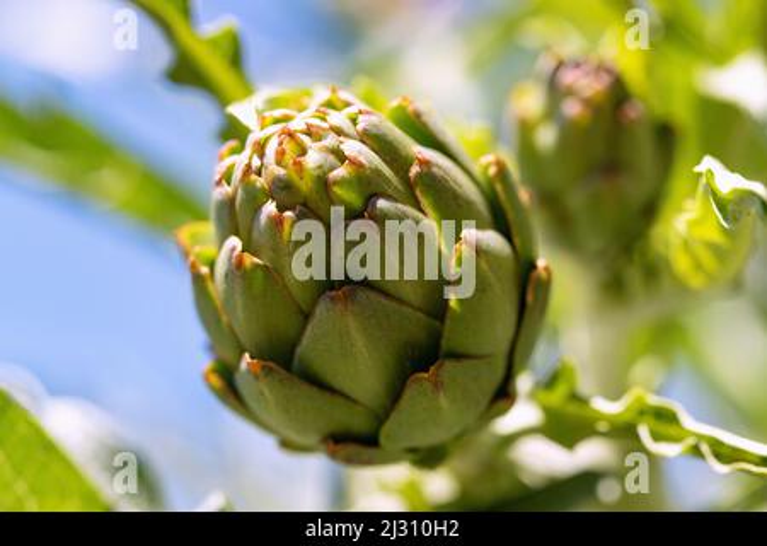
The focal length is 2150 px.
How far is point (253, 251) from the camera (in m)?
0.506
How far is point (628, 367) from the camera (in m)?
0.641
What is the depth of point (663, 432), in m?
0.533
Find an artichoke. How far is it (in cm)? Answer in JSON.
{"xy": [348, 319], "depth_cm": 50.2}
